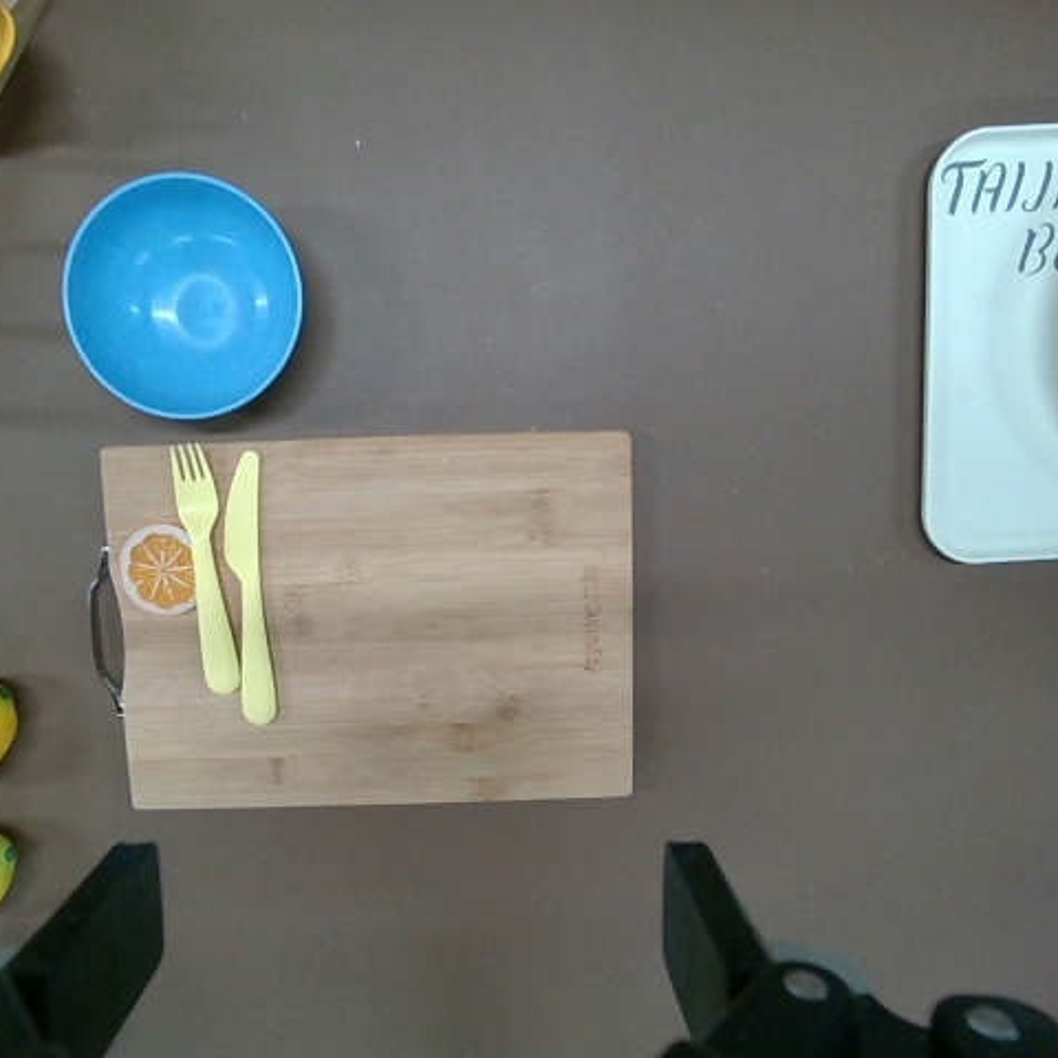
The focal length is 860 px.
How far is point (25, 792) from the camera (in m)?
0.57
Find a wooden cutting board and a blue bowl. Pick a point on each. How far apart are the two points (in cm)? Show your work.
Wooden cutting board: pixel (448, 574), depth ≈ 54.0 cm
Blue bowl: pixel (184, 287), depth ≈ 51.6 cm
Difference across the image ≈ 23.7 cm
Depth difference = 54.0 - 51.6 = 2.4 cm
Distance = √(difference across the image² + depth difference²) = √(23.7² + 2.4²) = 23.8 cm
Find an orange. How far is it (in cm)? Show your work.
Pixel: (155, 560)
Edges: (156, 525), (156, 613)
Size in pixels = 613 - 525 = 88 px
Physical size ≈ 5.6 cm
Depth = focal length × physical size / size in pixels = 860 × 5.6 / 88 = 54.7 cm
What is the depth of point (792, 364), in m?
0.54
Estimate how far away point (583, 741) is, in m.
0.55
